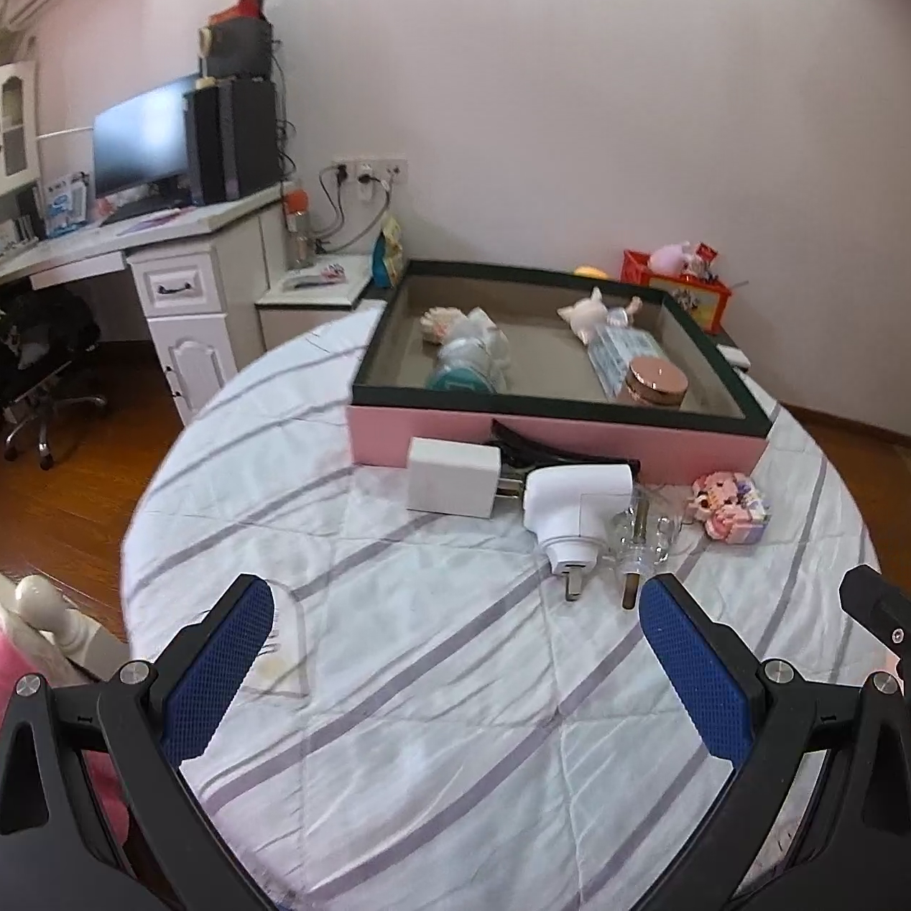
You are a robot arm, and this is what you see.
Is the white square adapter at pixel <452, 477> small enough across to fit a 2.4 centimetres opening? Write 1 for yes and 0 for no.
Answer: 0
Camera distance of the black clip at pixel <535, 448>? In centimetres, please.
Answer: Its depth is about 25.3 centimetres.
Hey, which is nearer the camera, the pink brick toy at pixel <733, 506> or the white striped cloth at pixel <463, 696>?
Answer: Pretty sure it's the white striped cloth.
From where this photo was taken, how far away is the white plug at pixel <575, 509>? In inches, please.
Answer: The camera is 8.4 inches from the white plug at pixel <575, 509>.
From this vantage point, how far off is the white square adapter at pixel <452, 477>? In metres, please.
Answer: The depth is 0.237 metres.
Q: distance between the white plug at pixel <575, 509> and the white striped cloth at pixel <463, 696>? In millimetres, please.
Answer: Close to 105 millimetres.
